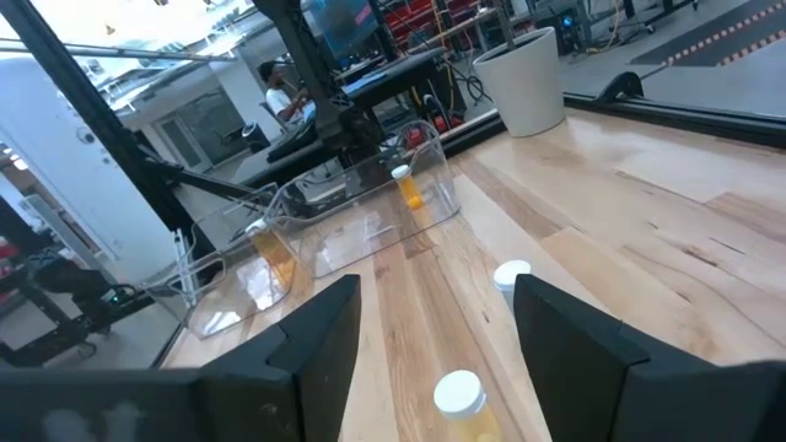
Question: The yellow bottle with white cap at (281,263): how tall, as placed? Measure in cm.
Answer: around 9.8 cm

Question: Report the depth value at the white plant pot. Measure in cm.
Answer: around 63.9 cm

